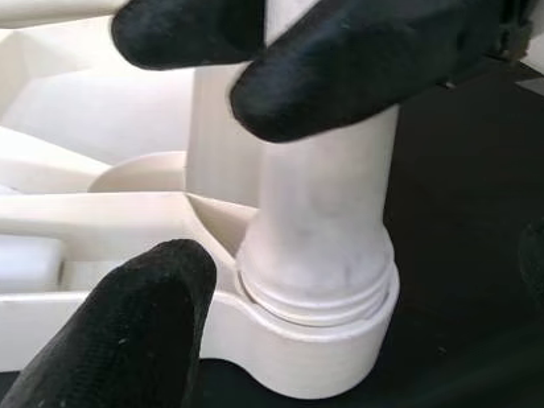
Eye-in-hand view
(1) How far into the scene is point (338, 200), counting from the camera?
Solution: 7.1 inches
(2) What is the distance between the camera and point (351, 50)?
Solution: 3.5 inches
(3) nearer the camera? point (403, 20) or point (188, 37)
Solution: point (403, 20)
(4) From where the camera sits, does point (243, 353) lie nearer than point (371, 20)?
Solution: no
